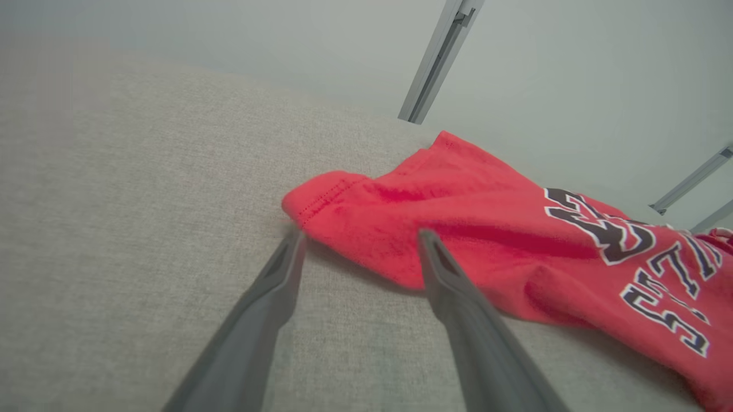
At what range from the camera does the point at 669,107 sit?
2.241ft

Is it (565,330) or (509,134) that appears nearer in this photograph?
(565,330)

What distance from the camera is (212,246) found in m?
0.14

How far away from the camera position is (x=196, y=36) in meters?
0.50

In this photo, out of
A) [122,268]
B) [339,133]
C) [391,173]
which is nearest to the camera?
[122,268]

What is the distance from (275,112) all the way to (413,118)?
1.529 ft

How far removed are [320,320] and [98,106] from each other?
8.66 inches

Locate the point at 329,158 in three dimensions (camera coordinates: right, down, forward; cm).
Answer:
(-2.8, -3.2, 22.8)

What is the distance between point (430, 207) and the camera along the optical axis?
6.58 inches

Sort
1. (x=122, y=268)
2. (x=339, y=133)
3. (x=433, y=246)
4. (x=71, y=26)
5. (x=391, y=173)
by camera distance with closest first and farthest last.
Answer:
(x=433, y=246)
(x=122, y=268)
(x=391, y=173)
(x=339, y=133)
(x=71, y=26)

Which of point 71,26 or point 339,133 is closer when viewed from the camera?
point 339,133

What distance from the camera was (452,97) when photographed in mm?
655

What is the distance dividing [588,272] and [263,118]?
270 millimetres

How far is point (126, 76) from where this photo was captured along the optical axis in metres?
0.24

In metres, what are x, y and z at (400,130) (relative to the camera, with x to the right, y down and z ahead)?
(0.042, -0.077, 0.325)

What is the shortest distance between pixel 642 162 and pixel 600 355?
947 millimetres

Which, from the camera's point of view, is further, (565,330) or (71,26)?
(71,26)

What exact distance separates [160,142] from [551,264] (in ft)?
0.86

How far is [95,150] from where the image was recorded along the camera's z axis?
164mm

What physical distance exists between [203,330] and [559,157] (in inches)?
36.25

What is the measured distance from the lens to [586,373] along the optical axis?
15.4cm

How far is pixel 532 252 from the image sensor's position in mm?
175

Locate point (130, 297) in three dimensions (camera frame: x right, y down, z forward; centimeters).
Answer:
(-9.6, 4.1, 11.4)
